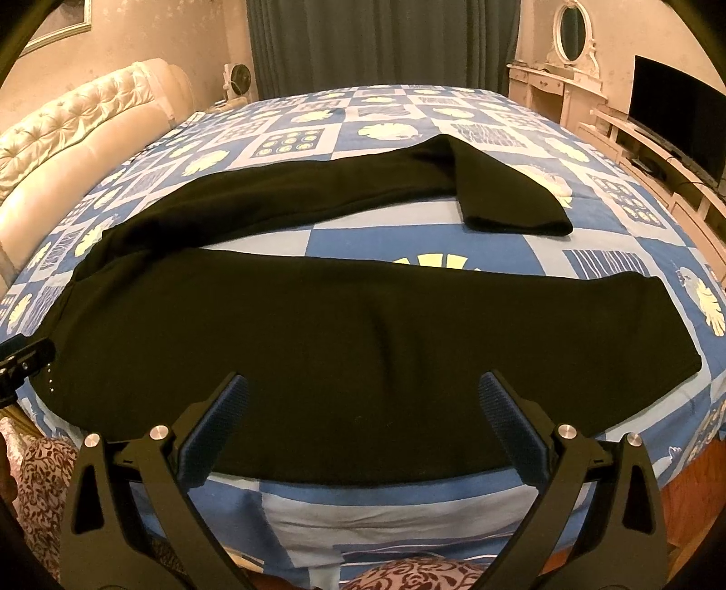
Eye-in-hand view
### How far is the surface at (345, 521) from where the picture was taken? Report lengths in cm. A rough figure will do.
12 cm

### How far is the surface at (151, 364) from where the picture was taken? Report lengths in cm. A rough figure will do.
18 cm

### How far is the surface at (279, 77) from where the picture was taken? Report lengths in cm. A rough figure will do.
218 cm

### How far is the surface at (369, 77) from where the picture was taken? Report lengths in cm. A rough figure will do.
225 cm

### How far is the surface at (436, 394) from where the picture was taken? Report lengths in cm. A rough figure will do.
16 cm

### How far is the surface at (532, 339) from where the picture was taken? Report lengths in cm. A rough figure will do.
18 cm

